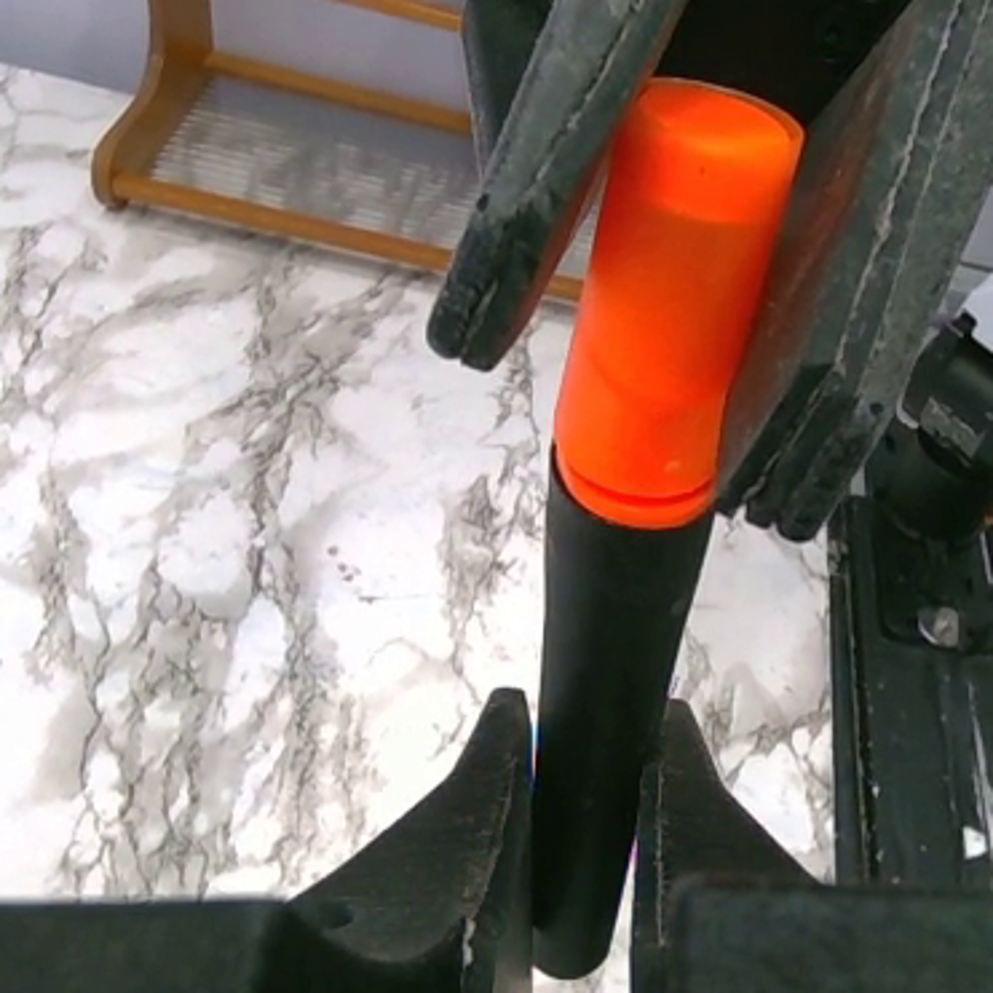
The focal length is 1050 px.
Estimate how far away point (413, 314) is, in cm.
67.7
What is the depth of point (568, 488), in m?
0.095
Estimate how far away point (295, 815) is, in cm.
45.9
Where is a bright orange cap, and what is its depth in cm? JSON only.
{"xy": [702, 164], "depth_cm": 8.2}
